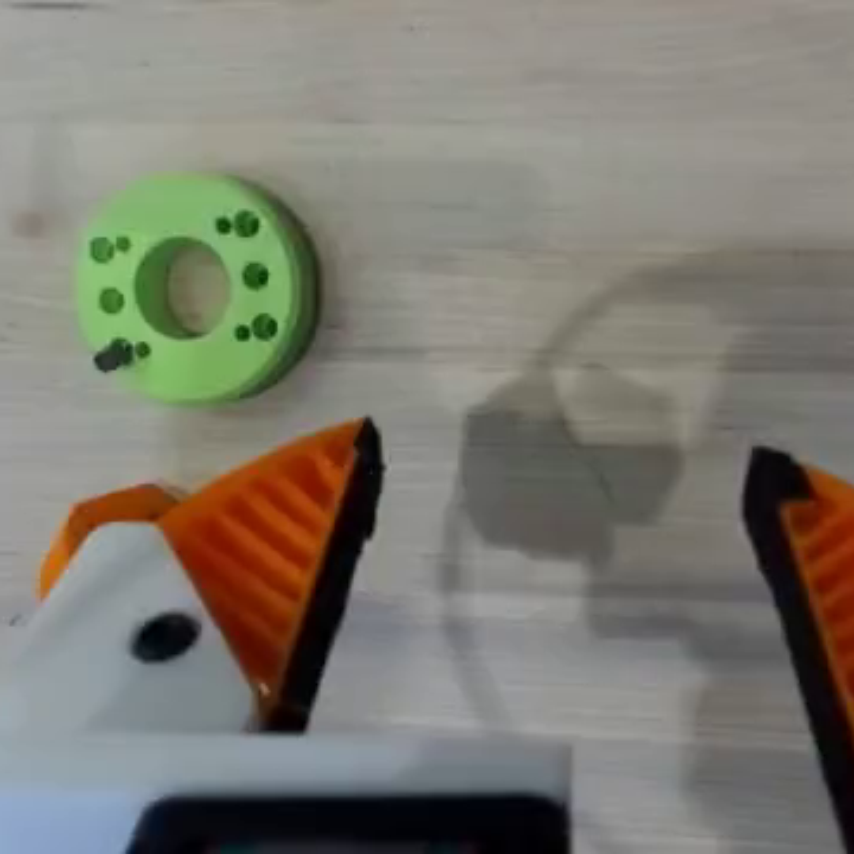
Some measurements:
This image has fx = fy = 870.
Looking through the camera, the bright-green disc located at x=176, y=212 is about 320 mm away.
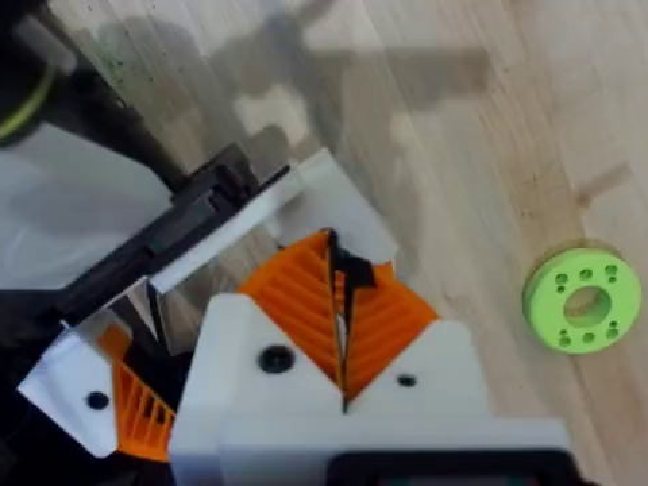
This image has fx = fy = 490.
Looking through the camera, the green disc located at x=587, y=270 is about 388 mm away.
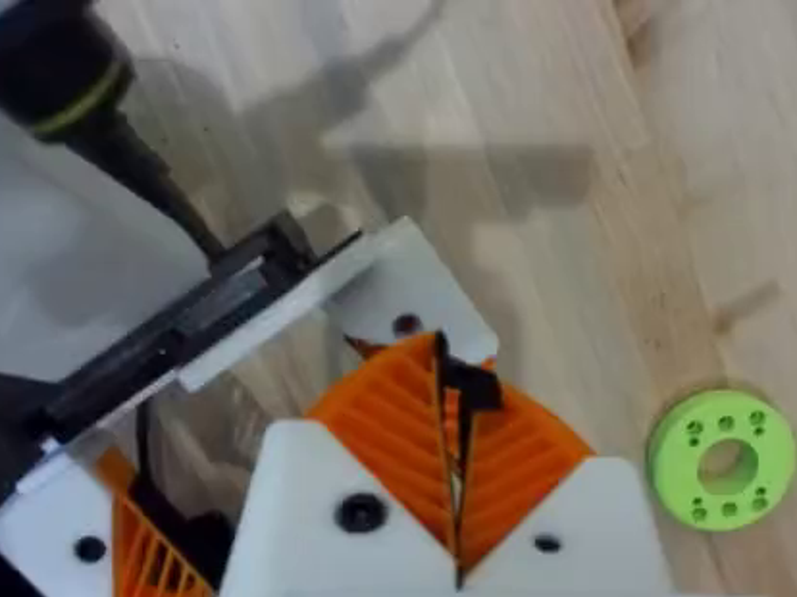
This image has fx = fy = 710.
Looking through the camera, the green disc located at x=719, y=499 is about 429 mm away.
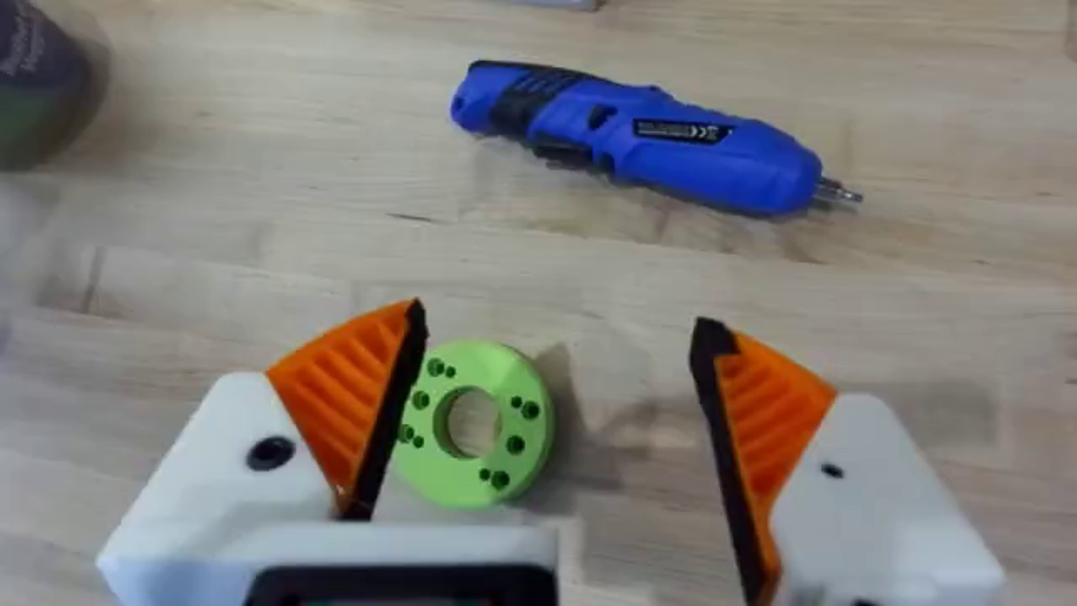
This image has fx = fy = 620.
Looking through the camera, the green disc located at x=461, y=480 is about 316 mm away.
